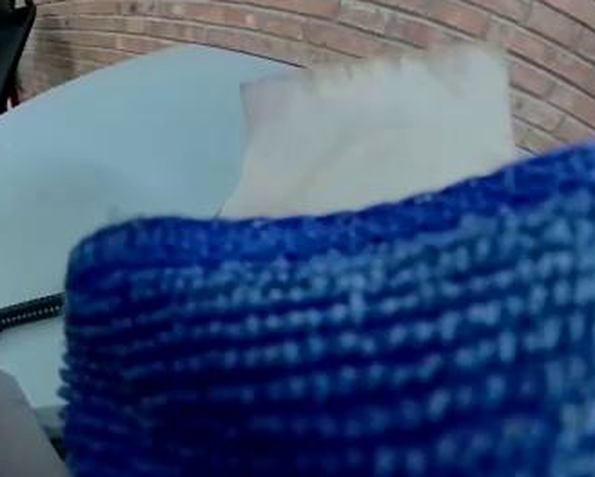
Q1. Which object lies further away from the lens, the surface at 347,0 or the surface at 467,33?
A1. the surface at 347,0

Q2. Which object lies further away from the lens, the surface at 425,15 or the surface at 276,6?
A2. the surface at 276,6

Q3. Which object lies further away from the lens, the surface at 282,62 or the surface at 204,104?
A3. the surface at 282,62

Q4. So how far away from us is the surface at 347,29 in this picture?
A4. 478 millimetres

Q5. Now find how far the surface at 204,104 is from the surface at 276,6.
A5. 317 millimetres

